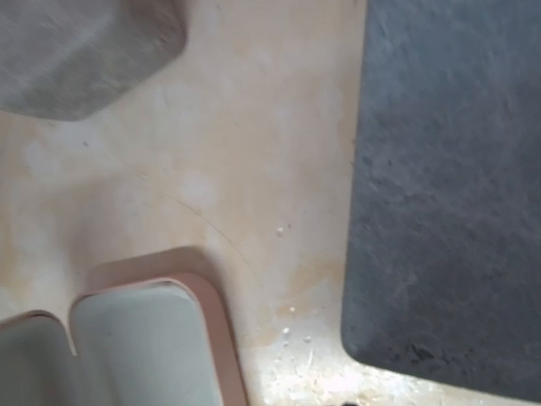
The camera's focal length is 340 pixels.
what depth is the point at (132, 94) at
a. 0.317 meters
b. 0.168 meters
b
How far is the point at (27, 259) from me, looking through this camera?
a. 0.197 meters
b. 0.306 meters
a
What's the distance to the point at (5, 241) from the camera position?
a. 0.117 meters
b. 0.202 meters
b
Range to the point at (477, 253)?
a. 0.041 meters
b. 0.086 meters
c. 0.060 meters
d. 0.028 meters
b
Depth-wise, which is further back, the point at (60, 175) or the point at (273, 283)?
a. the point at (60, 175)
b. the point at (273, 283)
a
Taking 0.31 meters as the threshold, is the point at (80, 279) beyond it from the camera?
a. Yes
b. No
b
